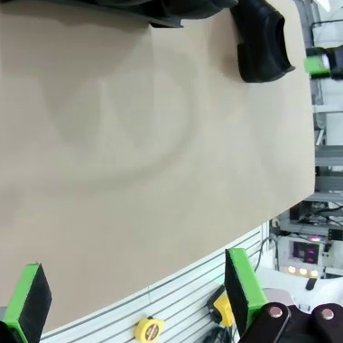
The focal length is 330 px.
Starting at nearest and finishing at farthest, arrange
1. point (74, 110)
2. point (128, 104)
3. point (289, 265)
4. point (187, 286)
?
1. point (74, 110)
2. point (128, 104)
3. point (187, 286)
4. point (289, 265)

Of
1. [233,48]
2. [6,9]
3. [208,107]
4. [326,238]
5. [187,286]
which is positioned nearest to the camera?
[6,9]

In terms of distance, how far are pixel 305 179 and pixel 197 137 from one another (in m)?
0.52

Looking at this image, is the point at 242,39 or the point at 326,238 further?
the point at 326,238

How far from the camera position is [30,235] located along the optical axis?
32.3cm

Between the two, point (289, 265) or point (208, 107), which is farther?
point (289, 265)

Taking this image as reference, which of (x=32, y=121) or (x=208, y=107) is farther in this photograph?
(x=208, y=107)

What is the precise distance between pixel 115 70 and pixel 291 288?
29.73 inches

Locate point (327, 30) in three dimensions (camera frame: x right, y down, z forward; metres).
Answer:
(2.148, -1.863, 3.795)

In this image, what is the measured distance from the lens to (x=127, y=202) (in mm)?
423

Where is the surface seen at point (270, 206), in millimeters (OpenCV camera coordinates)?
(232, 79, 735)

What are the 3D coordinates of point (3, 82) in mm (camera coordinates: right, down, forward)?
(-168, -92, 295)

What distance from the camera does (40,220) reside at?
13.10 inches

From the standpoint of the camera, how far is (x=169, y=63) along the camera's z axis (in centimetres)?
47.3

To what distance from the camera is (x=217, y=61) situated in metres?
0.56

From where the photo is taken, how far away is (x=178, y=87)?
0.49 metres

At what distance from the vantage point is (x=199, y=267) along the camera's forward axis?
30.46 inches

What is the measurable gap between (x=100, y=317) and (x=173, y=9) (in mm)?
527

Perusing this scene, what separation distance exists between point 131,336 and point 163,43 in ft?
1.85

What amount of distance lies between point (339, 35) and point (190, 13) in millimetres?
4345

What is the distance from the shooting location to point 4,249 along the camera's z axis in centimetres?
30.2

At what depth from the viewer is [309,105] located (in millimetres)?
924

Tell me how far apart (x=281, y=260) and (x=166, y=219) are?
2918 millimetres
